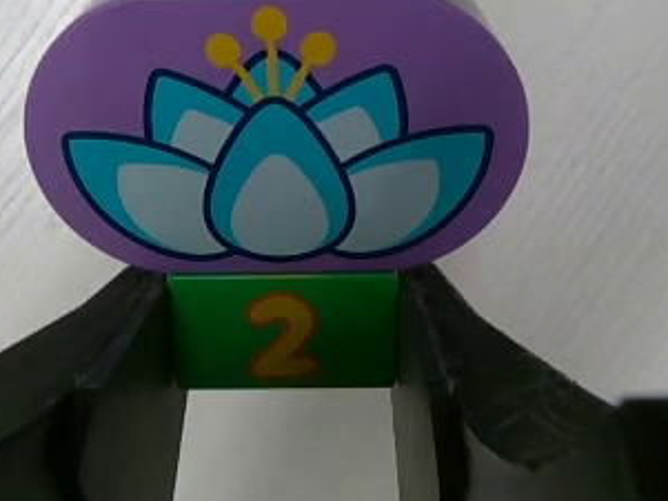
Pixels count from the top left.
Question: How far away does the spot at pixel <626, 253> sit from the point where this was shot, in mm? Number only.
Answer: 288

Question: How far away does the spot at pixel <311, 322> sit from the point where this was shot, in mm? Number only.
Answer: 129

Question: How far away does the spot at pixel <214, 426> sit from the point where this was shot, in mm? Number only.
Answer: 290

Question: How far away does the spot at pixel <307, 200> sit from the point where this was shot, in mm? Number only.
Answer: 116

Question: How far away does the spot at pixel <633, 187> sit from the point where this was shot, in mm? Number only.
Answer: 285

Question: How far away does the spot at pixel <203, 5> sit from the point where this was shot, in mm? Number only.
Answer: 102

